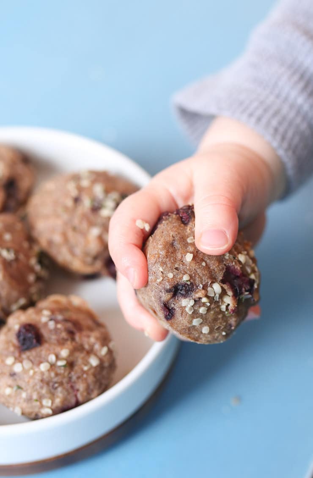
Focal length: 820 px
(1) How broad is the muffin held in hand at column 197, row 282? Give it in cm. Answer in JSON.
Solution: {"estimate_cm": 4.4}
